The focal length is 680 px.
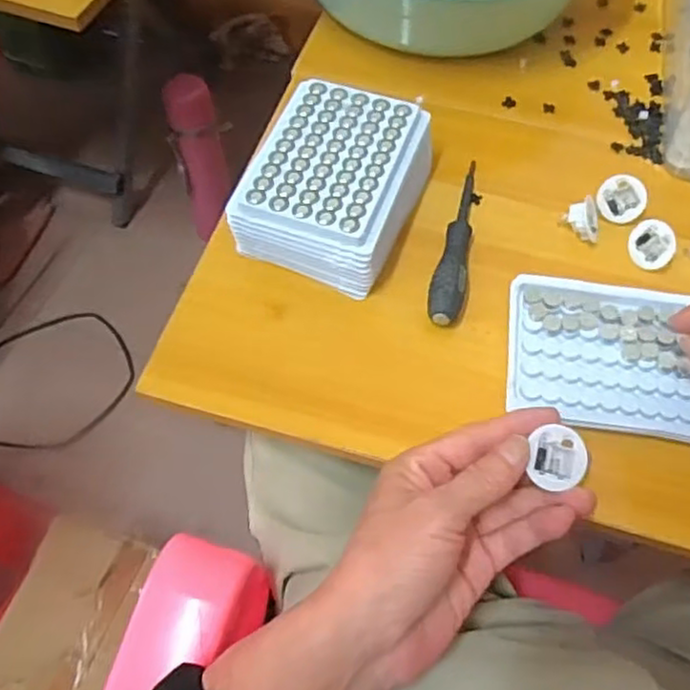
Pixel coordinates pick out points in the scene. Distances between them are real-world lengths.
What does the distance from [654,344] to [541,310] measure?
7.0 cm

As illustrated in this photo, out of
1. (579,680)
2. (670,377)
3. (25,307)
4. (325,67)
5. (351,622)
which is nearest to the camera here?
(351,622)

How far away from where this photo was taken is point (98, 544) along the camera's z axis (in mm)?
712

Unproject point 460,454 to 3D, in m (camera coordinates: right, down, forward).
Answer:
(0.060, 0.057, 0.358)

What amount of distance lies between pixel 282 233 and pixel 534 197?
0.631 feet

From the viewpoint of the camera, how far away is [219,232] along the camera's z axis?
1.523 ft

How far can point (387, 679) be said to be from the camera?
1.053 ft

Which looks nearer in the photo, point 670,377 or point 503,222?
point 670,377

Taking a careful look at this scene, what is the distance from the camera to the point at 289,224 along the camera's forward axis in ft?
1.35

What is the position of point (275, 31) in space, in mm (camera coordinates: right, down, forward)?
(-115, -519, 1111)

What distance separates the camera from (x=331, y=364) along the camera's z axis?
43.6 centimetres

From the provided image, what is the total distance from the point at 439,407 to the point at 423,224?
0.13m

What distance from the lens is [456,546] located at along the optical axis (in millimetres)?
321

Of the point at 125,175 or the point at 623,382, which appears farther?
the point at 125,175

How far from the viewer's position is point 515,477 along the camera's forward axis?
338 millimetres

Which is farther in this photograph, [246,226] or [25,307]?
[25,307]

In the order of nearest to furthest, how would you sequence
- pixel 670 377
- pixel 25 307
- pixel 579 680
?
pixel 579 680
pixel 670 377
pixel 25 307

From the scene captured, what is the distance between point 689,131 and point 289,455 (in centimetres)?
34.6

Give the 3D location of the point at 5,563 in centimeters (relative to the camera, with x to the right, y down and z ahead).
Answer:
(-39.4, 25.3, 82.8)

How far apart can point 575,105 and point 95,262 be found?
0.74m

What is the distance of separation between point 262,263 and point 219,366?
77 millimetres

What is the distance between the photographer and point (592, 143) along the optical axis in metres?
0.51

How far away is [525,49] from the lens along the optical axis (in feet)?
1.80
